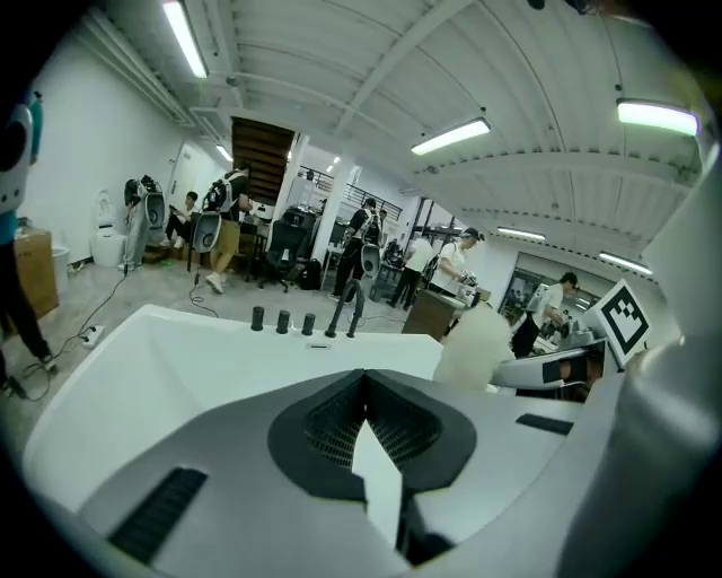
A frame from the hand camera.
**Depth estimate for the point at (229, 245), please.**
1.62m.

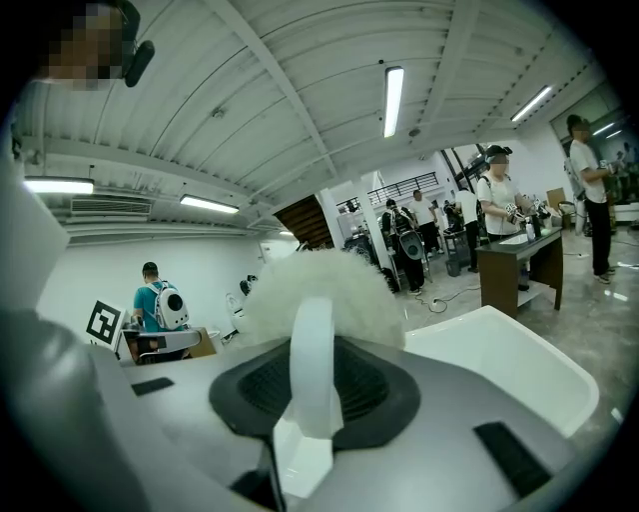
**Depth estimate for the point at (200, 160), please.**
1.55m.

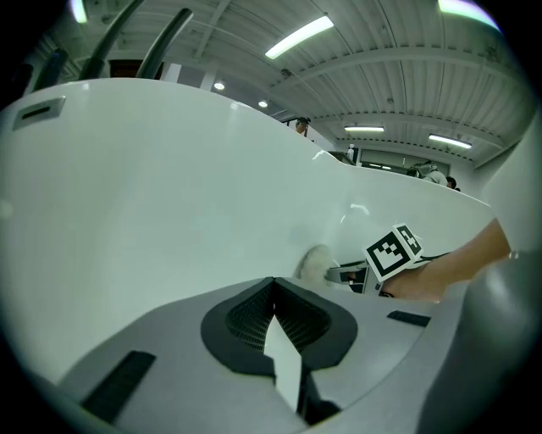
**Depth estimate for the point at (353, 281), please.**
0.19m.

